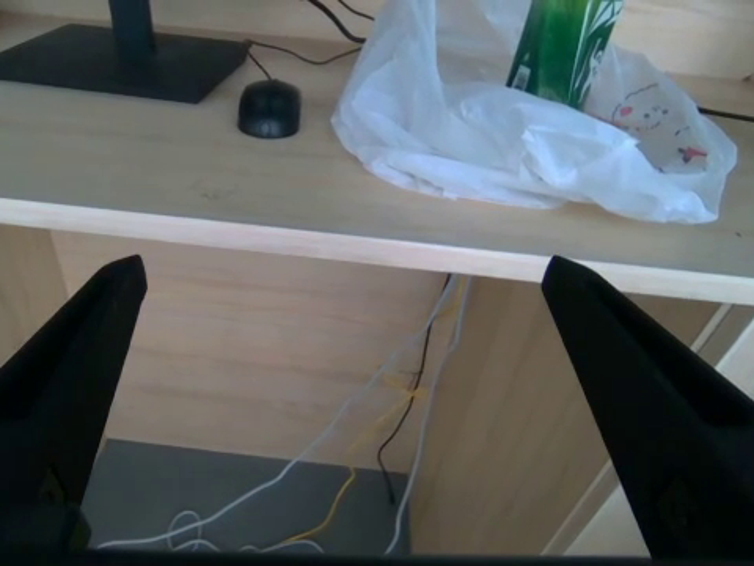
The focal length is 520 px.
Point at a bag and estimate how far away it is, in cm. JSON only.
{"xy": [498, 134], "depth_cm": 29.9}
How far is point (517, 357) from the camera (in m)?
0.62
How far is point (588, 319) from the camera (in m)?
0.11
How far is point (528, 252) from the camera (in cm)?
30.2
